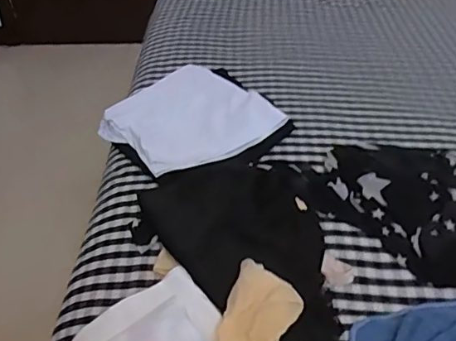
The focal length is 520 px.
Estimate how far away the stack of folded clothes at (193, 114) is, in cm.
93.1
